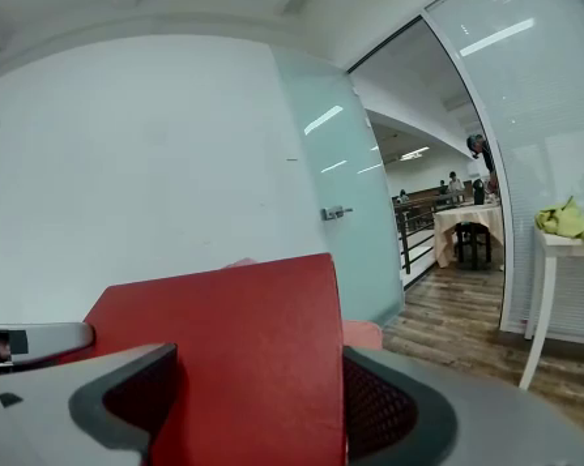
| proximity winner the surface at (148, 155) vs the surface at (354, 300) | the surface at (148, 155) |
| the surface at (120, 152) camera range | 28 in |
| farthest of the surface at (272, 128) and the surface at (218, 229) | the surface at (272, 128) |
| the surface at (333, 139) z-depth | 56 in |
| the surface at (239, 136) depth | 42 in |
